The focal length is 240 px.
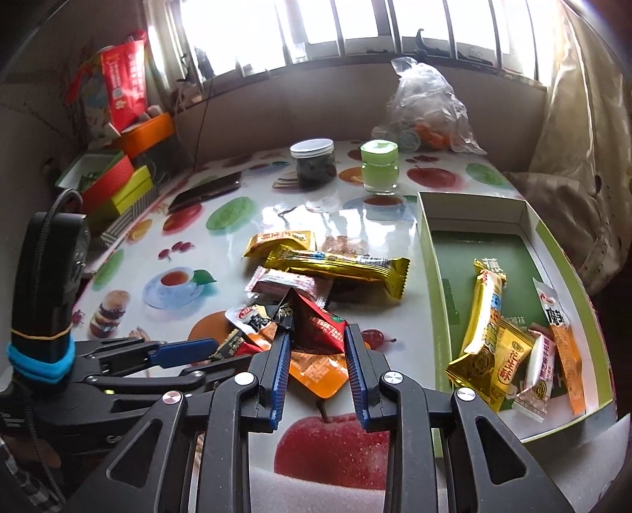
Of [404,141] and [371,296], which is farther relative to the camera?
[404,141]

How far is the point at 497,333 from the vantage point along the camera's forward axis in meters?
0.118

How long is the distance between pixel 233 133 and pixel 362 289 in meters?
0.604

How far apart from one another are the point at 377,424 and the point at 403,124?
19.80 inches

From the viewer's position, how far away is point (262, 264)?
25.4cm

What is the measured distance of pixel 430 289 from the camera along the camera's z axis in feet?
0.621

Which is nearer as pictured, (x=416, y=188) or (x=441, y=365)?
(x=441, y=365)

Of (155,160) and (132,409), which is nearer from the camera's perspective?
(132,409)

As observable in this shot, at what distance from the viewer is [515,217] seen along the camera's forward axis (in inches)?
8.46

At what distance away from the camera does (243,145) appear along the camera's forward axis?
1.954ft

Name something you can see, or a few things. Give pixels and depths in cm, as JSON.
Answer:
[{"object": "dark jar", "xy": [313, 161], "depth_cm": 34.7}, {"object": "phone", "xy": [205, 191], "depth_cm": 42.3}, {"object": "green box", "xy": [434, 276], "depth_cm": 16.6}, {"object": "green-lidded jar", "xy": [379, 168], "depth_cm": 29.4}, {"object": "plastic bag", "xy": [427, 106], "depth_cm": 34.2}]

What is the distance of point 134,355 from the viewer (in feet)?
0.425

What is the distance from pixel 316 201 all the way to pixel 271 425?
11.88 inches

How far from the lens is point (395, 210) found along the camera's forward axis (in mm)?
283

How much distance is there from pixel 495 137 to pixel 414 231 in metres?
0.507

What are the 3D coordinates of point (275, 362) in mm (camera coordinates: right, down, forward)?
(-15, 35, 86)

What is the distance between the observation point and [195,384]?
0.101 metres

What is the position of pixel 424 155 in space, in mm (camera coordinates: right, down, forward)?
(214, -221, 403)
